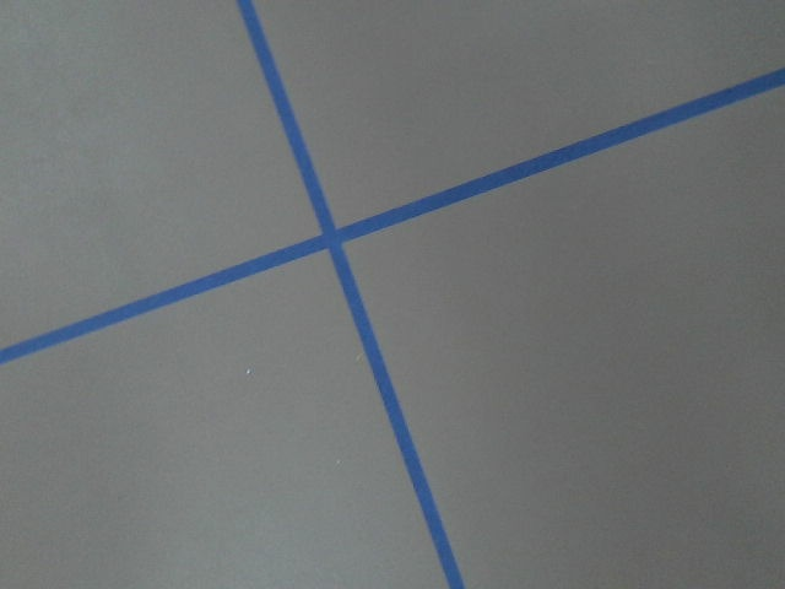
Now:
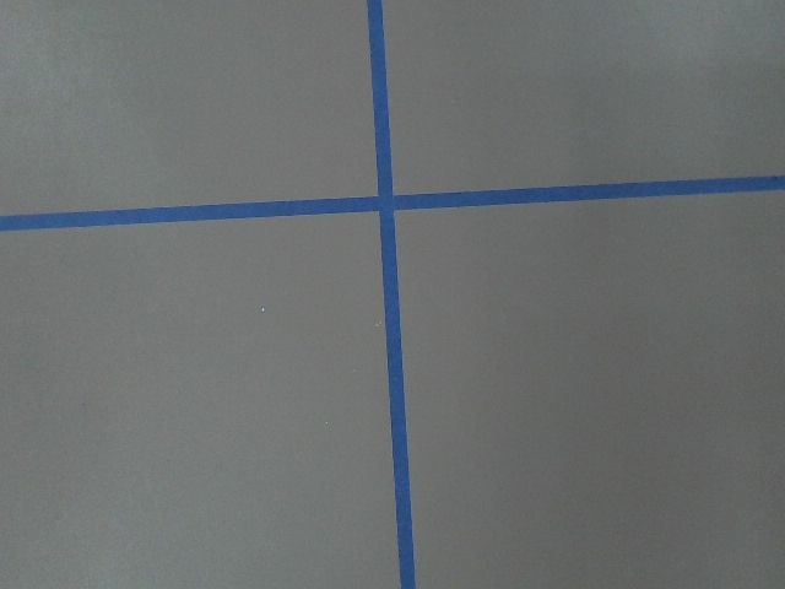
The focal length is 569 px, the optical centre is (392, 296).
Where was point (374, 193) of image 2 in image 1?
[318, 232]
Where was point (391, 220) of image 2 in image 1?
[342, 253]
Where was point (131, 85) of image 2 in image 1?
[71, 201]
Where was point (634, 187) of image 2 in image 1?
[576, 145]
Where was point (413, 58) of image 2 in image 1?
[317, 88]
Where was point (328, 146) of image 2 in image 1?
[262, 201]
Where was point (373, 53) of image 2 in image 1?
[277, 97]
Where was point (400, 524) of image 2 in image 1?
[436, 540]
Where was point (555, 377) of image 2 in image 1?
[547, 360]
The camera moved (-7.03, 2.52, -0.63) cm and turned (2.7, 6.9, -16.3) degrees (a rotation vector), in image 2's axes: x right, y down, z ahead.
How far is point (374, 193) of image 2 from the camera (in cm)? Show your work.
Same point in image 1: (318, 232)
Lens distortion: small
With the camera's turn undone = (318, 232) rotated by (-2.7, -6.9, 16.3) degrees = (266, 229)
Parallax in x = 266 - 374 = -108 px
Pixels from centre = 266 - 392 = -126 px
Depth = (focal length · move right - pixels from centre · move ahead) / parallax = (569 · (-7.03) - (-126) · (-0.63)) / (-108) = (-4000.07 - 79.38) / (-108) = -4079.45 / (-108) = 37.8 cm
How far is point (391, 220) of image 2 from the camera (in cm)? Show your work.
Same point in image 1: (342, 253)
Lens distortion: small
With the camera's turn undone = (342, 253) rotated by (-2.7, -6.9, 16.3) degrees = (284, 257)
Parallax in x = 284 - 391 = -107 px
Pixels from centre = 284 - 392 = -108 px
Depth = (focal length · move right - pixels from centre · move ahead) / parallax = (569 · (-7.03) - (-108) · (-0.63)) / (-107) = (-4000.07 - 68.04) / (-107) = -4068.11 / (-107) = 38.0 cm
